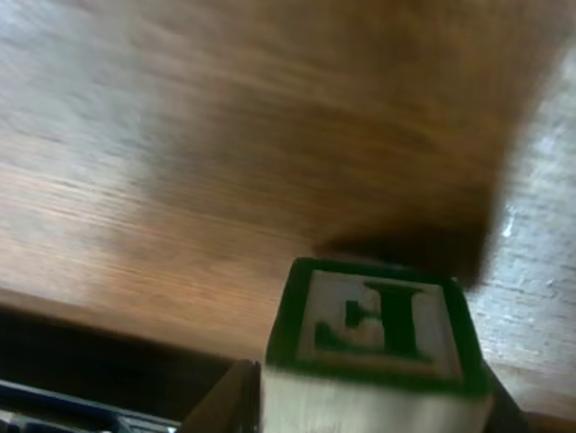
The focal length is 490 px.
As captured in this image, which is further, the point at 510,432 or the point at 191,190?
the point at 191,190

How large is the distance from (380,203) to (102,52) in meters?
0.043

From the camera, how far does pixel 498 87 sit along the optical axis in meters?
0.053

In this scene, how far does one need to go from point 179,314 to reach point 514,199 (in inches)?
3.72

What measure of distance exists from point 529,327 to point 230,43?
3.20 inches

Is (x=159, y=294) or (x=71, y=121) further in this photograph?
(x=159, y=294)

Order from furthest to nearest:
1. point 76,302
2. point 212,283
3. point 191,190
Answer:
point 76,302
point 212,283
point 191,190

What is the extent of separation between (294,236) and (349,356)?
2.8 centimetres

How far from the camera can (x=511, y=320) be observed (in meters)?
0.096

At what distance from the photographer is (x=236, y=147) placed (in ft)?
0.236

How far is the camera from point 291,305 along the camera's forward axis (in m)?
0.075

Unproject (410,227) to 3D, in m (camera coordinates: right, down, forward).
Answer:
(0.020, 0.002, 0.078)

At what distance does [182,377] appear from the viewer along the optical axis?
0.157m

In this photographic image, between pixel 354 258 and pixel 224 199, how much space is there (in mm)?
26

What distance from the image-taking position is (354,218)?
79 mm

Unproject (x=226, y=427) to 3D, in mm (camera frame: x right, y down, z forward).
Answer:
(-8, 29, 68)

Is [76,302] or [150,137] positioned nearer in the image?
[150,137]

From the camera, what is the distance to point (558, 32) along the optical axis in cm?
4.6

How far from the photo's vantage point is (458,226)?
7.5 cm

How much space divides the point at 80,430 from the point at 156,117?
0.437ft

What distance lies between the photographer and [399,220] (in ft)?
0.253

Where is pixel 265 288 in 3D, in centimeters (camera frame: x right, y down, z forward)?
(-0.5, 1.6, 10.9)

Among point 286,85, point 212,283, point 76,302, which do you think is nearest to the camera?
point 286,85
